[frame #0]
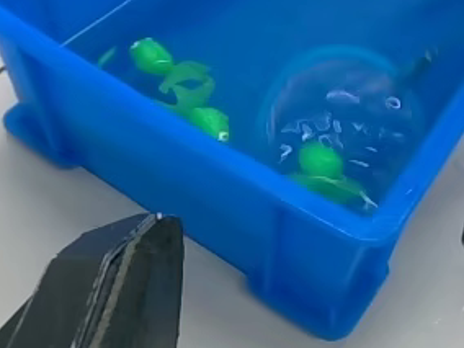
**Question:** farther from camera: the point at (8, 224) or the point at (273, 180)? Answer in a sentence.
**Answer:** I think the point at (8, 224).

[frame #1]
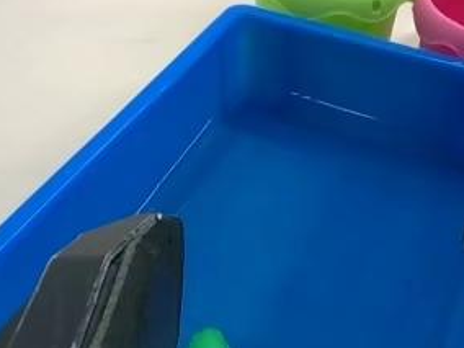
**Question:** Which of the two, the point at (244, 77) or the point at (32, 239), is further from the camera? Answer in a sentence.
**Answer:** The point at (244, 77) is more distant.

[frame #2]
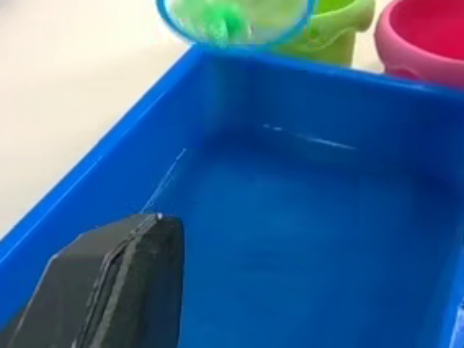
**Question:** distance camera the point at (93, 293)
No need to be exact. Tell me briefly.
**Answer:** 7cm.

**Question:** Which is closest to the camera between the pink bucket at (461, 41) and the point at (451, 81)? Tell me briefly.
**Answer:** The point at (451, 81).

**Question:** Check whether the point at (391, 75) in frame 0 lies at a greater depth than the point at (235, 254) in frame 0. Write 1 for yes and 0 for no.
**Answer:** 1

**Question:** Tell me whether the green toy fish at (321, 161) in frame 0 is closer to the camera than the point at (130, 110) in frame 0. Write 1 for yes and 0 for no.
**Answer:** 0

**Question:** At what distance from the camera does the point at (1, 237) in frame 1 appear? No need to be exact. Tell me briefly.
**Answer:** Depth: 25cm.

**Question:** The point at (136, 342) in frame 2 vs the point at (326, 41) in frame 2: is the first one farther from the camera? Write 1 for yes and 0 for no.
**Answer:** 0

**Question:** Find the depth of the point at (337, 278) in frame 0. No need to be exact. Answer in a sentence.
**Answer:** The point at (337, 278) in frame 0 sits about 21cm away.

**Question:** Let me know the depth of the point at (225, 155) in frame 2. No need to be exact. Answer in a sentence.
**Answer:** It's roughly 41cm from the lens.

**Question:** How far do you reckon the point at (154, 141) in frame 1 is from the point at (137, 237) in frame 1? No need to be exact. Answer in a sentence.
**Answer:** It's about 25cm.

